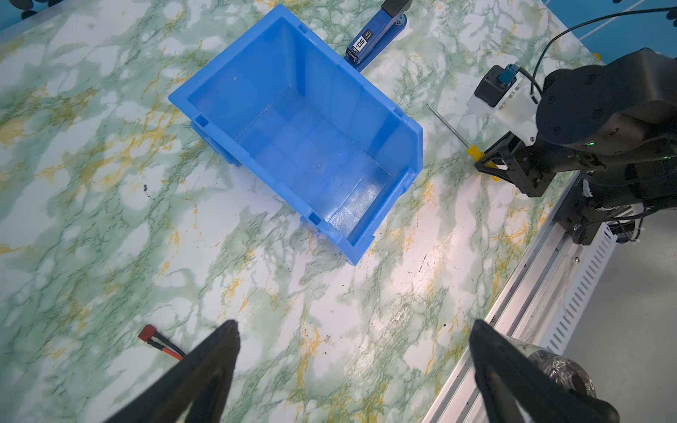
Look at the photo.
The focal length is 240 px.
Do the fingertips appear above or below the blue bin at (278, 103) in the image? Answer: Below.
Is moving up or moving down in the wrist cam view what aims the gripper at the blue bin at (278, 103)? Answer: Up.
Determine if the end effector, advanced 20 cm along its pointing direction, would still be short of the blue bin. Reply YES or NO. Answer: YES.
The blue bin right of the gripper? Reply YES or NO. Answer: NO.
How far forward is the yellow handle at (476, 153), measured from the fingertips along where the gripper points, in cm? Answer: 30.6 cm.
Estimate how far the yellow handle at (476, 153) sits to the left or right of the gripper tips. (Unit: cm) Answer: Right: 20.6 cm.
